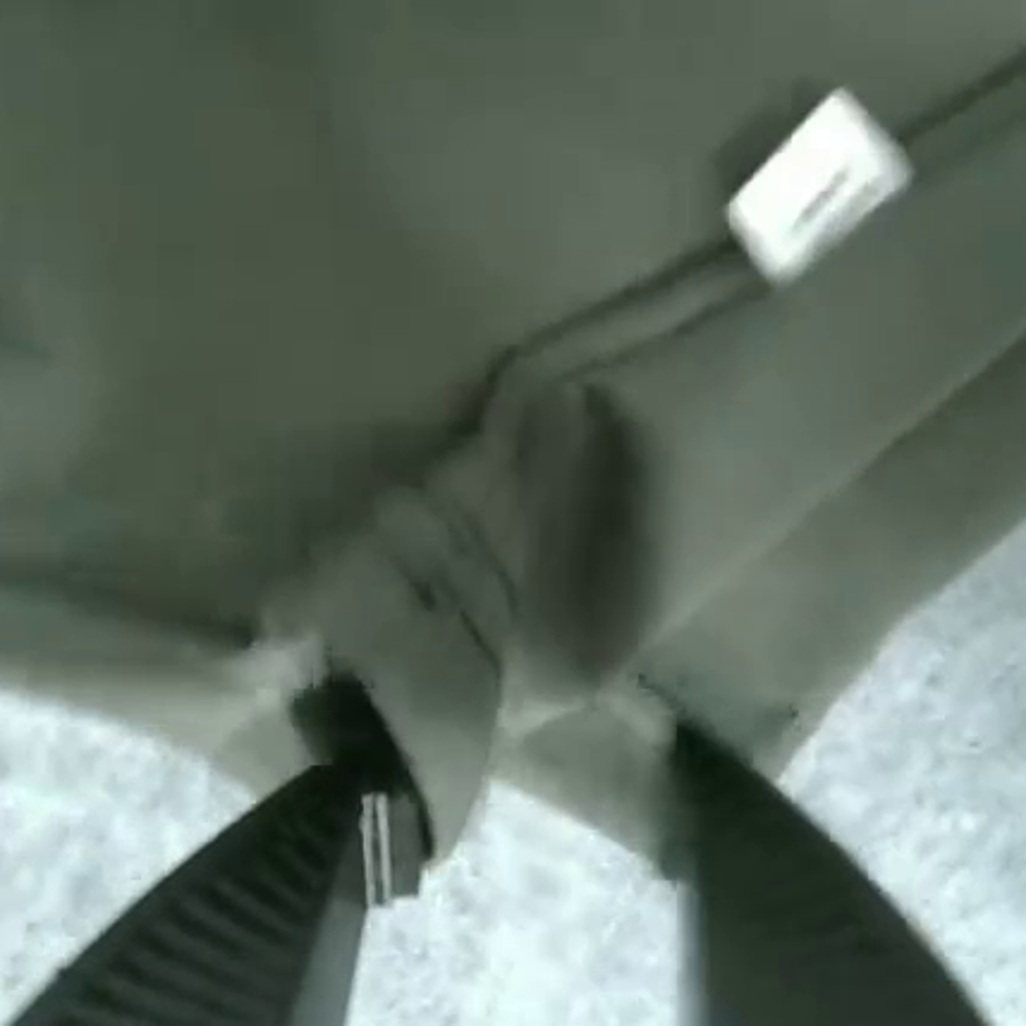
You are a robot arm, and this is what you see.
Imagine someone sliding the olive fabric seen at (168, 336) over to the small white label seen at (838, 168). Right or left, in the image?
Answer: right
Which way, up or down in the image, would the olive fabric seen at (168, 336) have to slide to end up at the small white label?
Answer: up
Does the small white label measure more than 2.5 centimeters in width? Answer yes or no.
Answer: no
